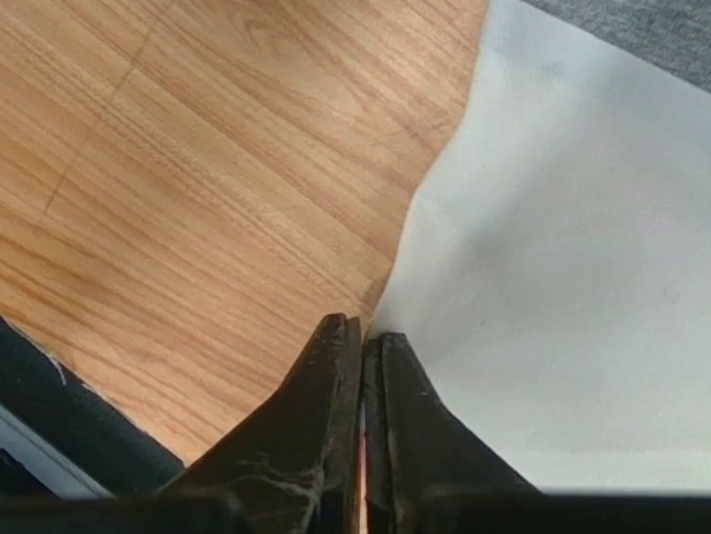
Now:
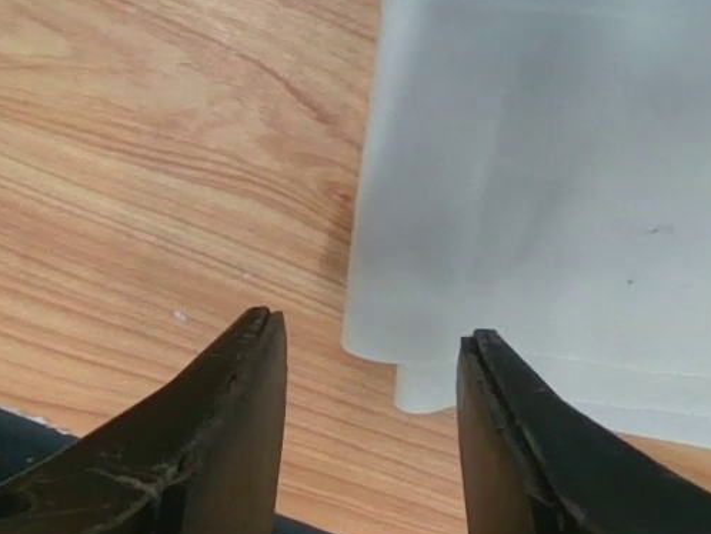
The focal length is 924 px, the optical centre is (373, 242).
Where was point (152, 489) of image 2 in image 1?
on the gripper
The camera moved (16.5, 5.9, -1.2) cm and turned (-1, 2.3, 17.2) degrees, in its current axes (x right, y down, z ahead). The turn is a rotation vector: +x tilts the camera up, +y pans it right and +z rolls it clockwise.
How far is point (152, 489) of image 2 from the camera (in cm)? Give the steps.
Match in image 1: it moves with the camera, so can't triangulate
Depth: about 8.1 cm
